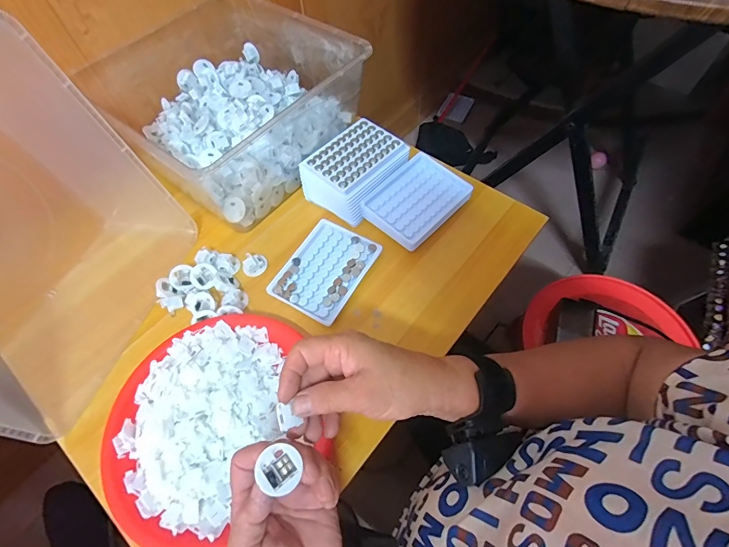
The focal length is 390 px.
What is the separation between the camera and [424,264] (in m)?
0.497

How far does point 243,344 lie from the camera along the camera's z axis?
0.444 metres

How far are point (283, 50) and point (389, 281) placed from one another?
1.443 feet

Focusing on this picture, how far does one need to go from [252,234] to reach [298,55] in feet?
0.959

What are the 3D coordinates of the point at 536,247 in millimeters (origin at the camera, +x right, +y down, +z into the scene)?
(482, -74, 1083)

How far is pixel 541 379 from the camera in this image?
1.054ft

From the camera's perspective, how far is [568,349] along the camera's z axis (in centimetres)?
34.9

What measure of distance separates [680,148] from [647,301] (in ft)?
2.648

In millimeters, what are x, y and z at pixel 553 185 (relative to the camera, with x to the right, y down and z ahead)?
(548, -254, 1117)

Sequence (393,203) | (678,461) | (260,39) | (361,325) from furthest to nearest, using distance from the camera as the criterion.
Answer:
1. (260,39)
2. (393,203)
3. (361,325)
4. (678,461)

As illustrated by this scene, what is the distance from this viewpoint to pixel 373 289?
0.487m

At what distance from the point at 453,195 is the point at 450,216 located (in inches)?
1.26

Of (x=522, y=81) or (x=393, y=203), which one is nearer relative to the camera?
(x=393, y=203)

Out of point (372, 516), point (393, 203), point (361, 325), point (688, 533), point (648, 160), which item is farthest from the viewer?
point (648, 160)

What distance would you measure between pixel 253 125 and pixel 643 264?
3.659 ft

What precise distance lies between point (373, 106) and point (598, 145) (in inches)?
28.79

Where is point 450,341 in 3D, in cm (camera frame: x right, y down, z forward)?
(10.3, 8.1, 46.2)

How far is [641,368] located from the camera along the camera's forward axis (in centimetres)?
32.2

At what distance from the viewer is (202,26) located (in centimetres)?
60.5

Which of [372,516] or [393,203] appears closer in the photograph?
[393,203]

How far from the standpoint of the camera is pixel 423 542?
301mm

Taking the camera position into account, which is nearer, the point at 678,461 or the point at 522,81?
the point at 678,461

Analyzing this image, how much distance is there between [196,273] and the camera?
1.617 ft
